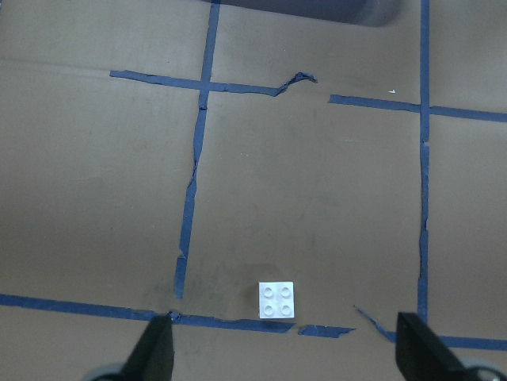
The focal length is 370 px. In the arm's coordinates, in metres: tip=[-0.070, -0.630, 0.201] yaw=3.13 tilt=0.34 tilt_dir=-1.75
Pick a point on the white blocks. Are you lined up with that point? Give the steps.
White blocks: at (278, 298)
Spot straight below the gripper: (258, 298)
Error right in the picture ≈ 0.018 m
Error up in the picture ≈ -0.001 m
Picture right, in the arm's axes = (cos(yaw), sin(yaw)) = (cos(3.13), sin(3.13)) = (-1.000, 0.012)
Picture up, in the arm's axes = (-sin(yaw), cos(yaw)) = (-0.012, -1.000)
Move = error right * picture right + error up * picture up = 0.018 * (-1.000, 0.012) + (-0.001) * (-0.012, -1.000) = (-0.018, 0.001) m
Goal = tip + move = (-0.070, -0.630) + (-0.018, 0.001) = (-0.088, -0.629) m
Length of the move = sqrt((-0.018)^2 + 0.001^2) = 0.018 m
Lined up (within 0.02 m)? 0.018 < 0.02, so yes
